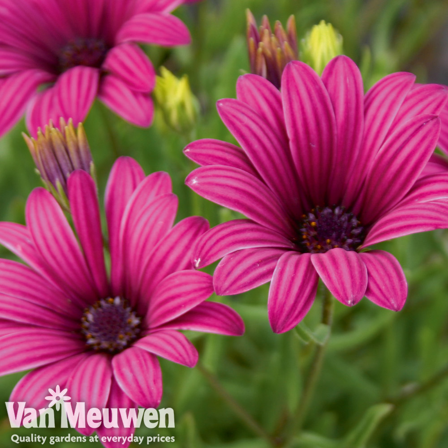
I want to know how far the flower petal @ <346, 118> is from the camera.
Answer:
14.4 centimeters
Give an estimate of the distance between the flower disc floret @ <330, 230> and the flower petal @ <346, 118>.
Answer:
2.2 centimeters
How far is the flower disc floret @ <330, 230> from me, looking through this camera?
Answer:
15.5 centimeters
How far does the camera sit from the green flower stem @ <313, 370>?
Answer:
15.1 centimeters
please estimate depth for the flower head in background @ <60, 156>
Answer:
14.7 centimeters
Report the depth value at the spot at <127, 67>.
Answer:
16.0 centimeters
